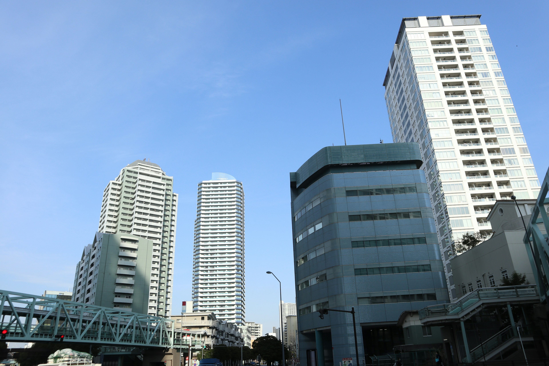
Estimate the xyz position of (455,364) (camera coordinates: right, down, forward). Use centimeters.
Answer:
(1478, 1485, 3238)

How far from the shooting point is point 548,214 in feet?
163

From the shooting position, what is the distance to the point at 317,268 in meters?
63.9

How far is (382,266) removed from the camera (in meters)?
58.9

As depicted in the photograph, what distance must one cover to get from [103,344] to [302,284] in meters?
32.2

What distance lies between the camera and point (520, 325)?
3381 cm

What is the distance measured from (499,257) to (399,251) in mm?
15844

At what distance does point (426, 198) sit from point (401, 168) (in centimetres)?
722

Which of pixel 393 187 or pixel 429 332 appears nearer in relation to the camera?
pixel 429 332

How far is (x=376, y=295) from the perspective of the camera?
57312mm

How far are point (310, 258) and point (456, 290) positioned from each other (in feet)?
74.4

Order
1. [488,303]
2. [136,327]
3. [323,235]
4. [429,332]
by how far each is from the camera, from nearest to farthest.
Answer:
[488,303]
[429,332]
[323,235]
[136,327]

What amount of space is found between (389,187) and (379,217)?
5505 millimetres

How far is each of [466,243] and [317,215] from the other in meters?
26.8

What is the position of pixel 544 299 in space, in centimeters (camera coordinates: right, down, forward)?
(2416, 1039, 3544)

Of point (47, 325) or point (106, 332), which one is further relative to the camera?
point (106, 332)

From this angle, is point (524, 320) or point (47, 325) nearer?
point (524, 320)

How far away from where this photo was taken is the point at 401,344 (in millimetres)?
57500

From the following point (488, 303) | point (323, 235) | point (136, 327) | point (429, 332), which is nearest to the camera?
point (488, 303)

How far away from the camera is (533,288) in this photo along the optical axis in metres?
36.2

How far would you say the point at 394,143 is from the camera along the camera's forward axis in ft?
225

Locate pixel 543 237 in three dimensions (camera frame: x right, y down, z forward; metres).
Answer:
(24.49, 5.00, 36.03)

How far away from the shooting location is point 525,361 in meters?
29.1
